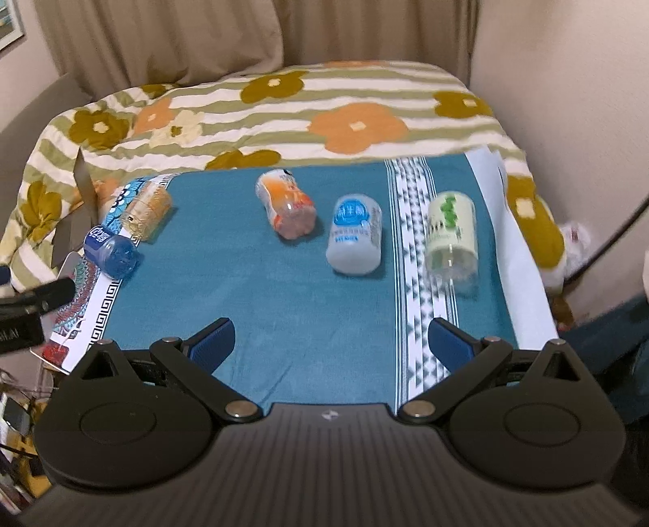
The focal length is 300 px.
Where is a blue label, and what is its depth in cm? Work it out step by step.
Location: (352, 213)
Edges: (336, 212), (368, 212)
Apparent size = 368 - 336 = 32 px
True size: about 3.6 cm
Depth = focal length * true size / apparent size = 300 * 3.6 / 32 = 33.8 cm
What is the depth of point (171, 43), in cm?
114.9
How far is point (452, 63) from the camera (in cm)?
119.5
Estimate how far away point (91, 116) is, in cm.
98.4
